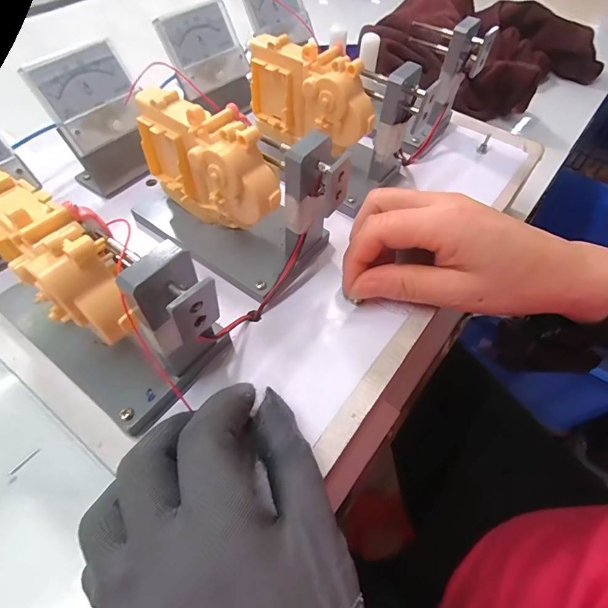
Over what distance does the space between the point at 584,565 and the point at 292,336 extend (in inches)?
8.38

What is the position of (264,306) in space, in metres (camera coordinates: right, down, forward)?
(-0.024, 0.002, 0.235)

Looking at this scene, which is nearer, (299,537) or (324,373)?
(299,537)

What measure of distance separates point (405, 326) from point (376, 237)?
5.6 cm

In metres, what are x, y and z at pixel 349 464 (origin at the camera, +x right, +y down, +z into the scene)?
(0.029, 0.103, 0.249)

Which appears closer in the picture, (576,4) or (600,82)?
(600,82)

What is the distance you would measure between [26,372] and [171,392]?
0.084 metres

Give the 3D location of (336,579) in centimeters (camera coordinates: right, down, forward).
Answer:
(1.2, 10.0, 14.0)

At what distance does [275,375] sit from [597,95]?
636 millimetres

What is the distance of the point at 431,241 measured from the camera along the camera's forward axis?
8.26 inches

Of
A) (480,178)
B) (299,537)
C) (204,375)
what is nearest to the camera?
(299,537)

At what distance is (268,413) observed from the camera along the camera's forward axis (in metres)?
0.178

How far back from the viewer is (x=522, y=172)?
0.323m

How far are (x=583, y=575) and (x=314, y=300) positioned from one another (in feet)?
0.715

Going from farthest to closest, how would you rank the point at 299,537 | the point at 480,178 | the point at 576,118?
the point at 576,118 → the point at 480,178 → the point at 299,537

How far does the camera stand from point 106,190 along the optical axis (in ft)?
0.922

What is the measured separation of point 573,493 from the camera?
423mm

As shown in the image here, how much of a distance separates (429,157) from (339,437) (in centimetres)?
25.1

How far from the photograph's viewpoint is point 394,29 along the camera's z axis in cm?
51.9

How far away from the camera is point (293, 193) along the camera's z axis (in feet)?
0.669

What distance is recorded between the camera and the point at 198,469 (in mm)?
139

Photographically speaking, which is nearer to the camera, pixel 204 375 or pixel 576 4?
pixel 204 375

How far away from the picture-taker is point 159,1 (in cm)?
66.9
